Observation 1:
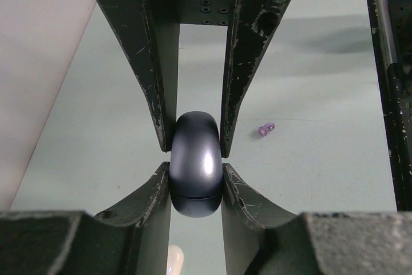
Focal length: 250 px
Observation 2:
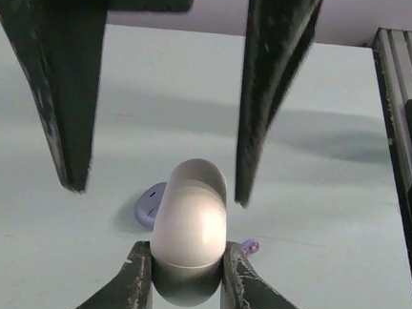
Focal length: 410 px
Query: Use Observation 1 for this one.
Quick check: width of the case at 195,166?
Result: Approximately 2.6 cm.
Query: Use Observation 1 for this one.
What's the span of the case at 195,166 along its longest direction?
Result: Approximately 5.8 cm.
